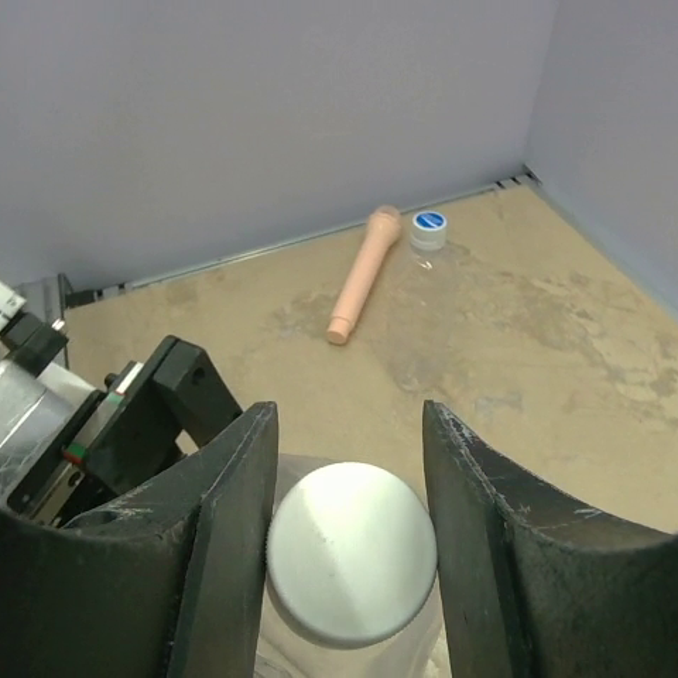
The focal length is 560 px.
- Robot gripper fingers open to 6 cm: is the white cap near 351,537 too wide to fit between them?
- no
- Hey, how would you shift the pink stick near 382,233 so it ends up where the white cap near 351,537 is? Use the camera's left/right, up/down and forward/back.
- 3.5 cm to the left, 19.3 cm down and 62.2 cm back
